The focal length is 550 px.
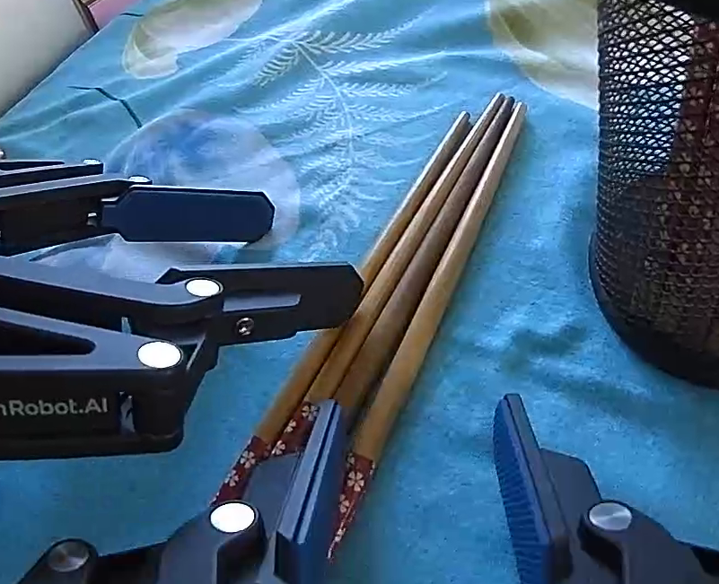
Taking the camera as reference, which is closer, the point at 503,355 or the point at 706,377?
the point at 706,377

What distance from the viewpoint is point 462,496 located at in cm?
11.7

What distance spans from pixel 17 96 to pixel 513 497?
552mm

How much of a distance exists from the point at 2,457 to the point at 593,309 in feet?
0.456

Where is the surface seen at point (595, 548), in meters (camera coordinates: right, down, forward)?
(0.034, 0.038, 0.070)

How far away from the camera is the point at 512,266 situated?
0.153m

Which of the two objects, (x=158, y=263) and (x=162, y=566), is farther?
(x=158, y=263)

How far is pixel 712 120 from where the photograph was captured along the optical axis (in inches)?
2.86

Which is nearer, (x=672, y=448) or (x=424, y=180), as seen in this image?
(x=672, y=448)

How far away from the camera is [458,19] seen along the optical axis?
0.816 feet

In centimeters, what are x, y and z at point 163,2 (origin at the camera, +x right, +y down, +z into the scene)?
(-17.6, -24.9, 41.2)

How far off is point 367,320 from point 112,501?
91 mm

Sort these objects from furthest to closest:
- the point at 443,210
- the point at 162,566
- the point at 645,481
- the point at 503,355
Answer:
the point at 443,210 → the point at 503,355 → the point at 645,481 → the point at 162,566

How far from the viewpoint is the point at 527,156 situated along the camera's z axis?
181 mm

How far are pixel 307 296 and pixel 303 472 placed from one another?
54 mm

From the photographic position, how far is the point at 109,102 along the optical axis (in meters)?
0.314

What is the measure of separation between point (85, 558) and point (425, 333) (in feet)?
0.327

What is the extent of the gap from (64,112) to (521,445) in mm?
369

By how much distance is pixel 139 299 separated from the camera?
0.337 ft

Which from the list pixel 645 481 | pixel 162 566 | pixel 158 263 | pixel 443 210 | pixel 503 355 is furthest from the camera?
pixel 158 263

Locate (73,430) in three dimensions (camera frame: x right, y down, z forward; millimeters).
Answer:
(-49, 23, 82)

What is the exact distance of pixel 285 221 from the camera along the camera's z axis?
193mm

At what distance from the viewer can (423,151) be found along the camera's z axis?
0.645 feet
